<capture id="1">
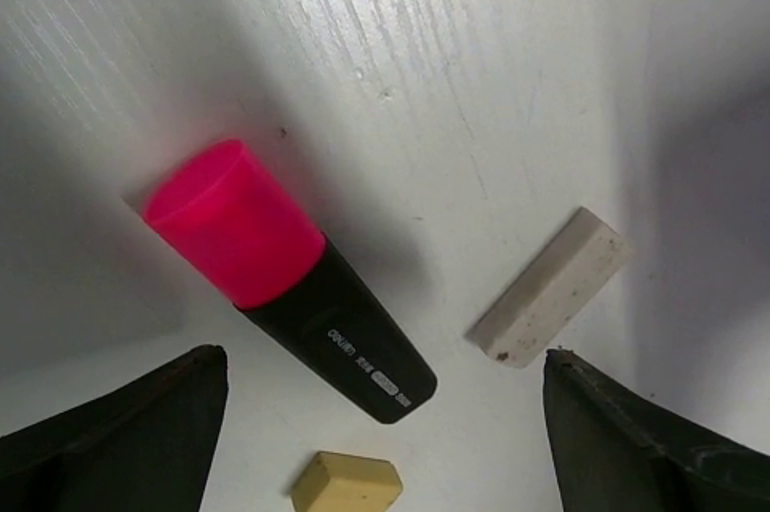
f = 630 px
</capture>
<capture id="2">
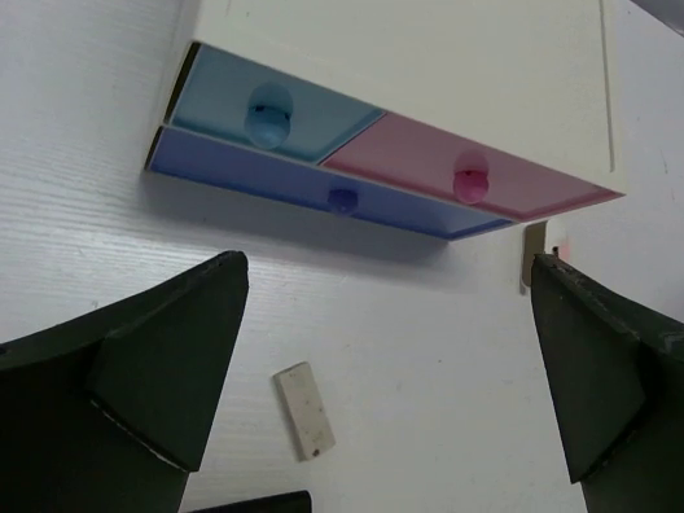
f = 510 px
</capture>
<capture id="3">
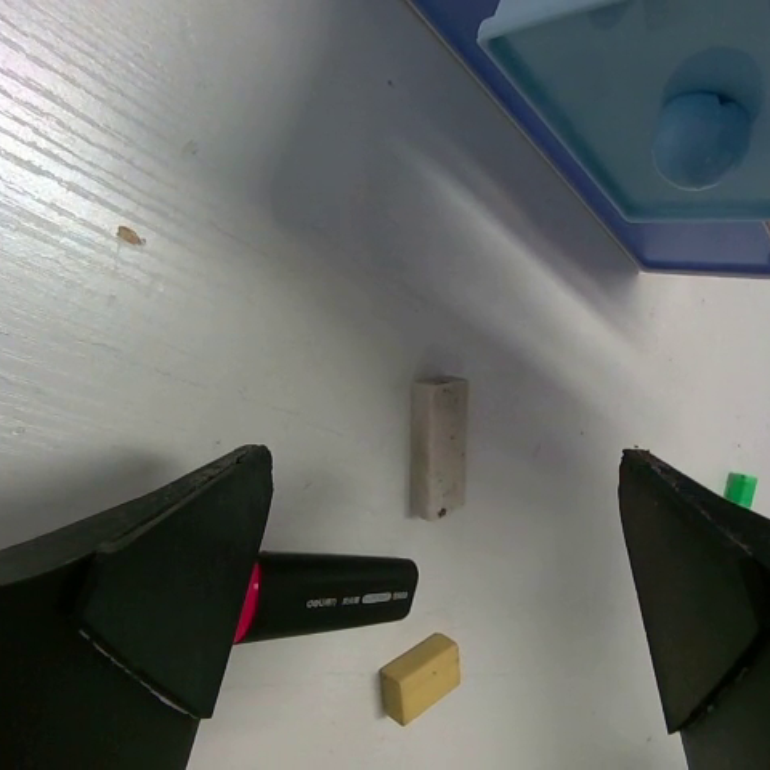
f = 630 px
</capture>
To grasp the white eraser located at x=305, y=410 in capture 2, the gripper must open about 0.023 m.
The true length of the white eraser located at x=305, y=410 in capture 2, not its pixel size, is 0.055 m.
